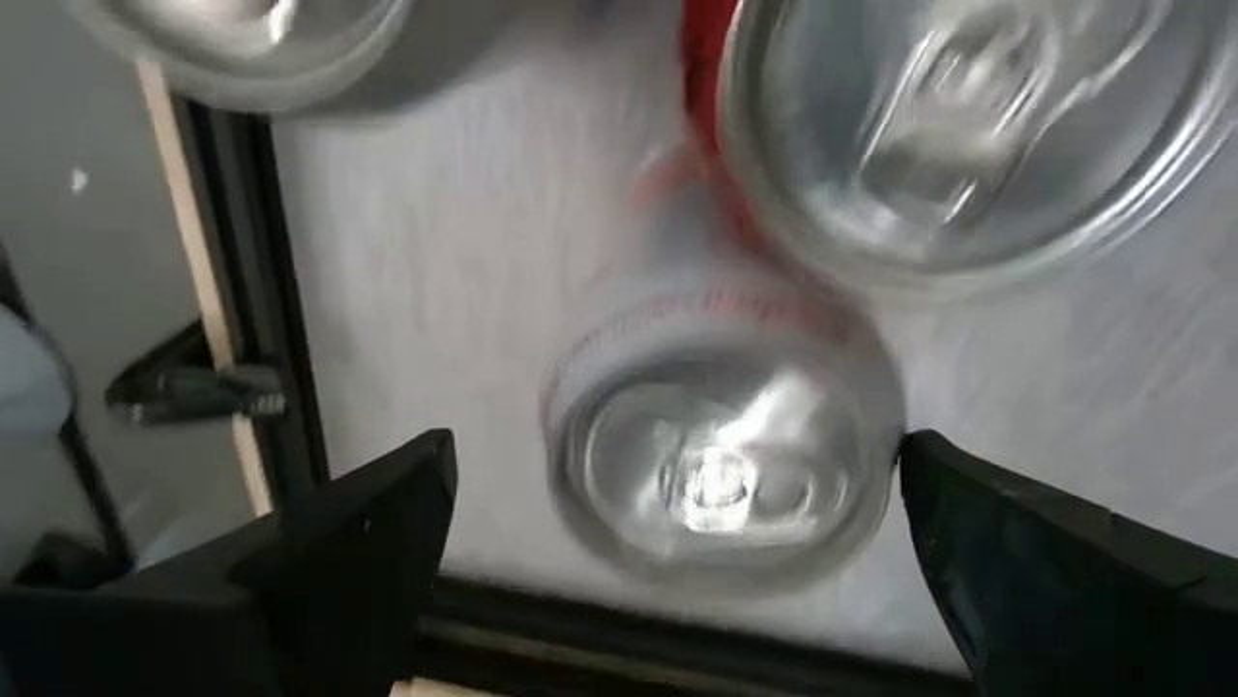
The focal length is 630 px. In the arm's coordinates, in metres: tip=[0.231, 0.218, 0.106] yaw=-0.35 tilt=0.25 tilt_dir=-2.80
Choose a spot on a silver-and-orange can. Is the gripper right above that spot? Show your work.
Silver-and-orange can: at (726, 465)
Going straight down, the gripper lands at: (681, 462)
Gap right in the picture ~ 0.008 m
Gap up in the picture ~ 0.003 m
Picture right, in the arm's axes = (cos(yaw), sin(yaw)) = (cos(-0.35), sin(-0.35)) = (0.939, -0.343)
Picture up, in the arm's axes = (-sin(yaw), cos(yaw)) = (0.343, 0.939)
Move = gap right * picture right + gap up * picture up = 0.008 * (0.939, -0.343) + 0.003 * (0.343, 0.939) = (0.009, 0.000) m
New position = tip + move = (0.231, 0.218) + (0.009, 0.000) = (0.240, 0.218) m
Distance to move = sqrt(0.009**2 + 0.000**2) = 0.009 m
Lined up (within 0.02 m)? 0.009 < 0.02, so yes
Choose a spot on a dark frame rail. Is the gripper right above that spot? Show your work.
Dark frame rail: at (233, 291)
Going straight down, the gripper lands at: (681, 462)
Gap right in the picture ~ -0.180 m
Gap up in the picture ~ -0.023 m (as if seen from straight overhead; perspective puts the point's pixel above the landing spot)
Picture right, in the arm's axes = (cos(yaw), sin(yaw)) = (cos(-0.35), sin(-0.35)) = (0.939, -0.343)
Picture up, in the arm's axes = (-sin(yaw), cos(yaw)) = (0.343, 0.939)
Move = gap right * picture right + gap up * picture up = -0.180 * (0.939, -0.343) + (-0.023) * (0.343, 0.939) = (-0.177, 0.040) m
New position = tip + move = (0.231, 0.218) + (-0.177, 0.040) = (0.054, 0.258) m
Distance to move = sqrt((-0.177)**2 + 0.040**2) = 0.181 m
Lined up (within 0.02 m)? 0.181 >= 0.02, so no
